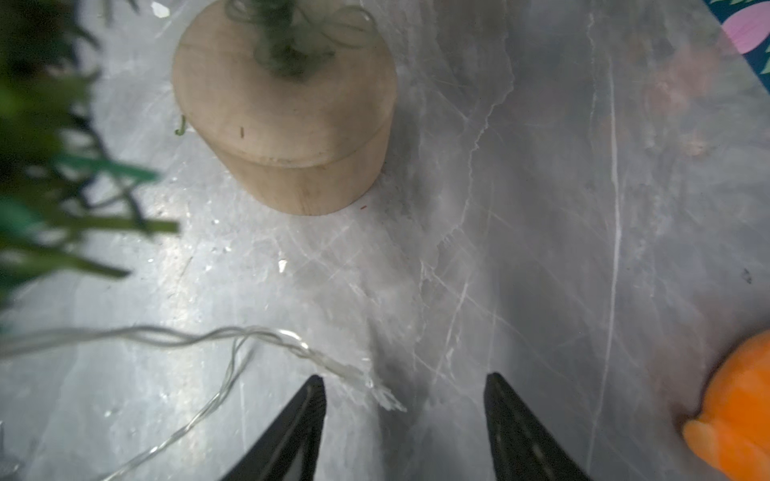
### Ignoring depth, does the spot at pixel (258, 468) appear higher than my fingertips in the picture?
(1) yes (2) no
2

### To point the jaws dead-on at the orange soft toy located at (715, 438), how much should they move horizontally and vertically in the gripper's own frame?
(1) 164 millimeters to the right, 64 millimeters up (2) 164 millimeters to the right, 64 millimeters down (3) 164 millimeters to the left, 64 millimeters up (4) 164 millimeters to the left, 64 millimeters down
2

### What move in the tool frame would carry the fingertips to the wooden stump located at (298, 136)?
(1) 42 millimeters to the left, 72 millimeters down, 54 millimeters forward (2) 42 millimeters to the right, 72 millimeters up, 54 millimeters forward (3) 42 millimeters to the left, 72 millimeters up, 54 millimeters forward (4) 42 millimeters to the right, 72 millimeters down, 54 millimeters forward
3

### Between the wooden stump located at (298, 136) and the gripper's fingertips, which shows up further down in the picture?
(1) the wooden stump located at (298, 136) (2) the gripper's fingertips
2

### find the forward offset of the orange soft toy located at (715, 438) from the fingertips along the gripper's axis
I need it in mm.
19 millimeters

